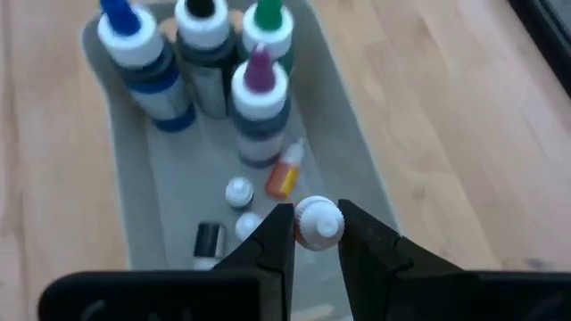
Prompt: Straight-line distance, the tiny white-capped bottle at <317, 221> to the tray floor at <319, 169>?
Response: Estimated: 0.150 meters.

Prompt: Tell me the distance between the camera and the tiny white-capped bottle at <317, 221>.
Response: Roughly 0.084 meters.

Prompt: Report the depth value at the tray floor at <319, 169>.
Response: About 0.232 meters.

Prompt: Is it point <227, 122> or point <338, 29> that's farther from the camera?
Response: Point <338, 29> is the more distant one.

